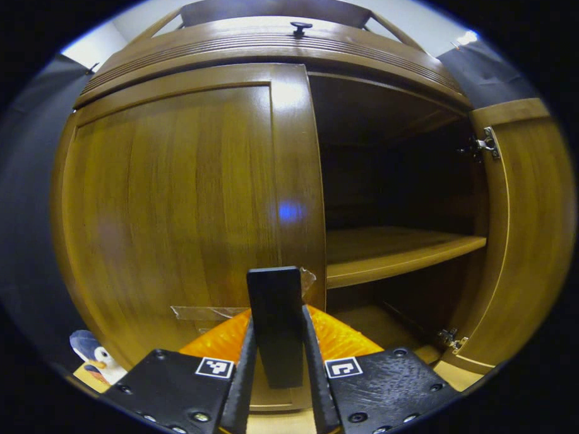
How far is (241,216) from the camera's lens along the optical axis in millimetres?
131

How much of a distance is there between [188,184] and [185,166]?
0.050 feet

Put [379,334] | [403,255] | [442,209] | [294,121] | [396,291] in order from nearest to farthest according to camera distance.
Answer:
1. [294,121]
2. [403,255]
3. [442,209]
4. [379,334]
5. [396,291]

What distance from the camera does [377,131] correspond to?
317 millimetres

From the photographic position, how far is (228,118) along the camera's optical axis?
0.408 feet

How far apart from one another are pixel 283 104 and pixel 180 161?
0.287 feet

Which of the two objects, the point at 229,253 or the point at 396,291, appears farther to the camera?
the point at 396,291

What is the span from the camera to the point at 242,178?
0.425 feet

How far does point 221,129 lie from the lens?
0.124m

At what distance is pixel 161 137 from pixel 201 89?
0.053m

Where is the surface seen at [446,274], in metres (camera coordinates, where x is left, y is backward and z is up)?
(-0.271, -0.257, -0.109)

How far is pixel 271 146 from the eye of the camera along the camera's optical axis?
131 millimetres

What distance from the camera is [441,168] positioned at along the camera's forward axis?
263 mm

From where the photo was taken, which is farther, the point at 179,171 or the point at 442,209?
the point at 442,209

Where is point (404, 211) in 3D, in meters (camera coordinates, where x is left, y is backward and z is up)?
(-0.250, -0.389, 0.016)

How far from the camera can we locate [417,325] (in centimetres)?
30.8

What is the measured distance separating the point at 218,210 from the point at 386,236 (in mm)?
266

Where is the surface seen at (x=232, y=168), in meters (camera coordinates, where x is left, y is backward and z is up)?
(0.038, -0.128, 0.037)

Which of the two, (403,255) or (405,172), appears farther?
(405,172)

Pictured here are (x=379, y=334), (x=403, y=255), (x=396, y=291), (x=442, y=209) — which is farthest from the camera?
(x=396, y=291)

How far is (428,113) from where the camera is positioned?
0.197 meters

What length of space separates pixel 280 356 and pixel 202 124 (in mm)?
195

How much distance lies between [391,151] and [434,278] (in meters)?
0.330
